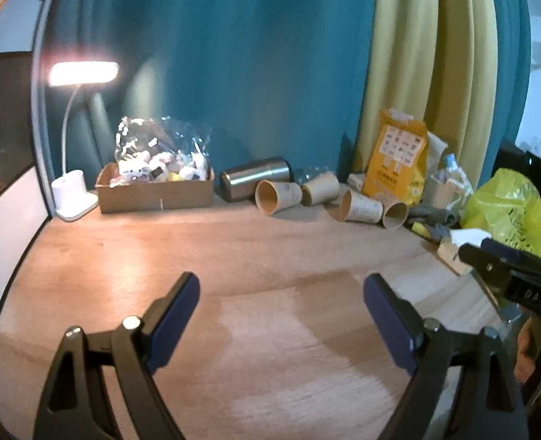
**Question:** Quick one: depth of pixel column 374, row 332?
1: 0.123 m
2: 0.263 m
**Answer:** 2

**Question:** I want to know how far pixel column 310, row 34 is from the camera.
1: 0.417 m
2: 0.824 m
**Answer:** 1

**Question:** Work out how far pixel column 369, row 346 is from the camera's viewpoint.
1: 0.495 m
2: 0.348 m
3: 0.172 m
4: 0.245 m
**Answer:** 4

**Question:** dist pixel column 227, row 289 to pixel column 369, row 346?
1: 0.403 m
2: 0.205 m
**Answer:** 2

